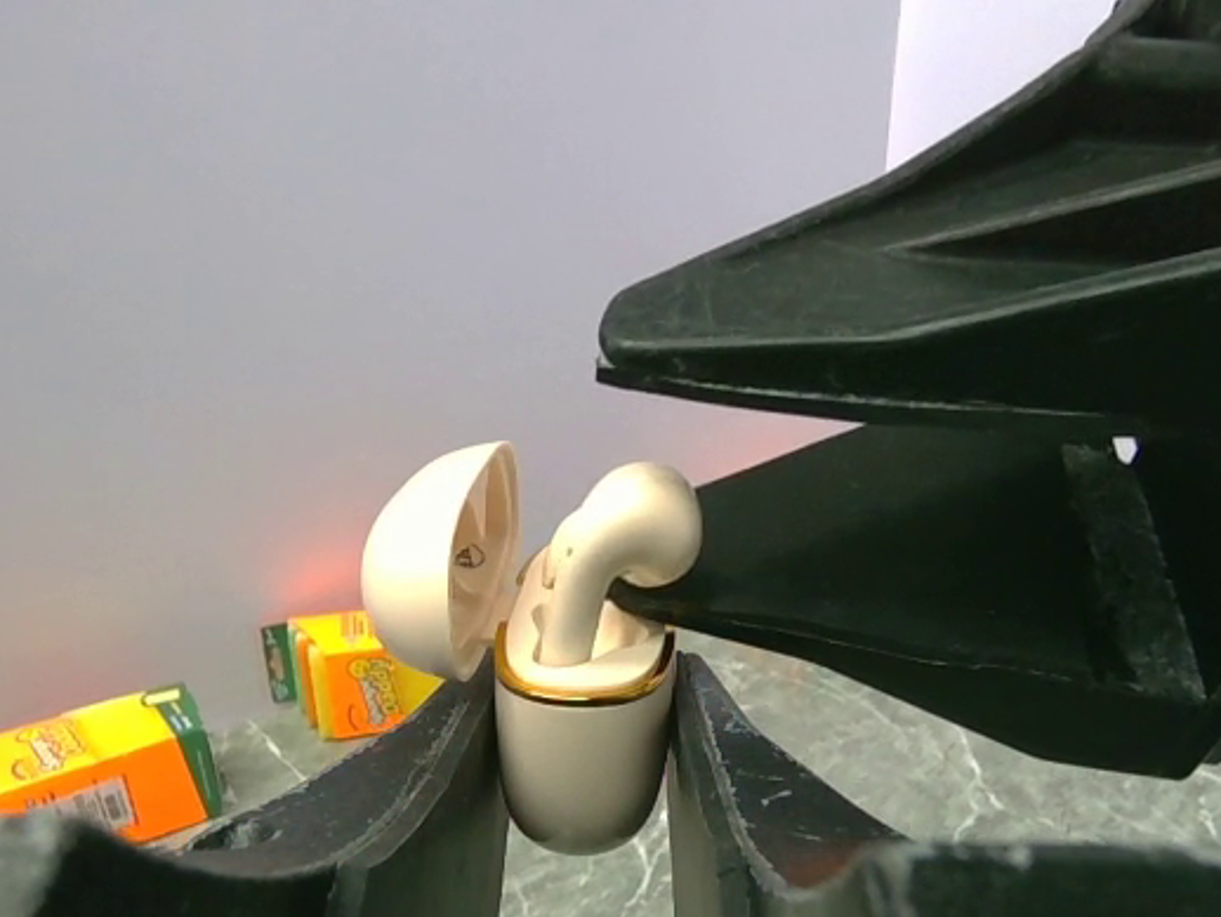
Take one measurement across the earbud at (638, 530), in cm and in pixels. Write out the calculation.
Actual size ≈ 2.4 cm
Opposite edges: (545, 613), (690, 485)
Size in the image = √((690 − 545)² + (613 − 485)²) = 193 px
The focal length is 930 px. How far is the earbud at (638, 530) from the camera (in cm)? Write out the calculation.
Depth = focal length × actual size / size in the image = 930 × 2.4 / 193 = 11.6 cm
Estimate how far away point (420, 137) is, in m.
0.632
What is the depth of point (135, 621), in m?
0.644
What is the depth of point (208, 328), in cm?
60.4
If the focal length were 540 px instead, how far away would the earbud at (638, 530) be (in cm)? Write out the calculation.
Depth = focal length × actual size / size in the image = 540 × 2.4 / 193 = 6.7 cm
